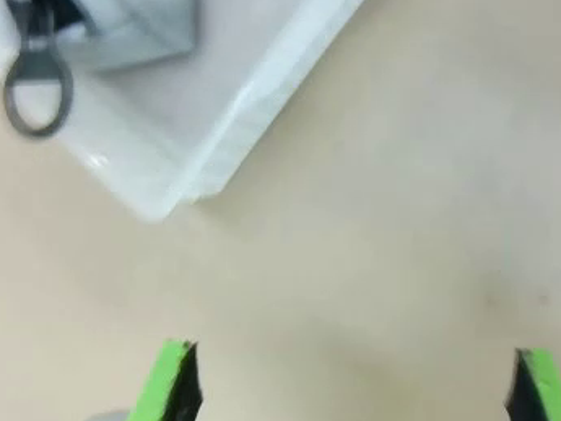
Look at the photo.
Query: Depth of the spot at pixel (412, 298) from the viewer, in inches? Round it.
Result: Its depth is about 11 inches.
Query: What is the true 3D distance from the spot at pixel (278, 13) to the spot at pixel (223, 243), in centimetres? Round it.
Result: 12 centimetres
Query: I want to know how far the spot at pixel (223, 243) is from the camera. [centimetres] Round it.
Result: Somewhere near 31 centimetres.
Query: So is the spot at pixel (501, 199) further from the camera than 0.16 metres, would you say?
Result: Yes
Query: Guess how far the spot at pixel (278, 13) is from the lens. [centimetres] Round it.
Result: Around 29 centimetres.
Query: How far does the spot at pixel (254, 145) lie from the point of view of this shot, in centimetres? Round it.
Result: Its depth is about 30 centimetres.
